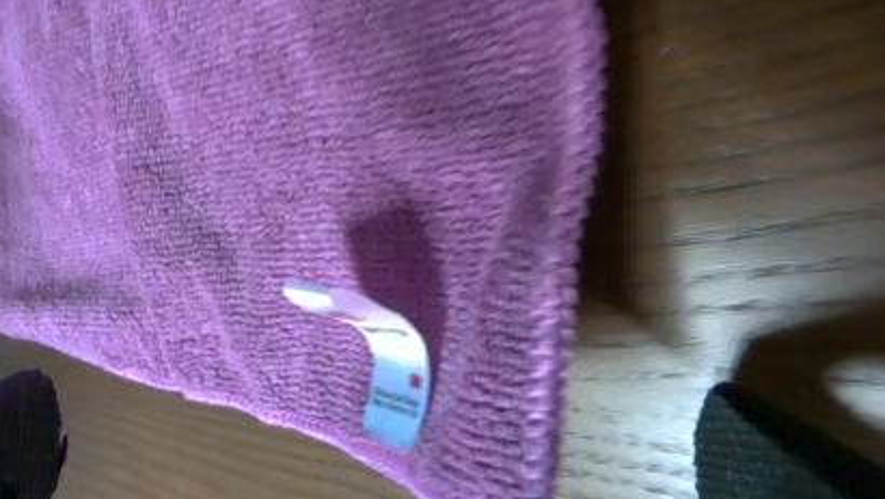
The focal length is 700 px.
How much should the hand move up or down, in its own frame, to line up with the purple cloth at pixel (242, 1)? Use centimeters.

up: 4.4

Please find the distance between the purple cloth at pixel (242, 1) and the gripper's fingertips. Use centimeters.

8.9

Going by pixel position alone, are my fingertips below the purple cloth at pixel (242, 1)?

yes

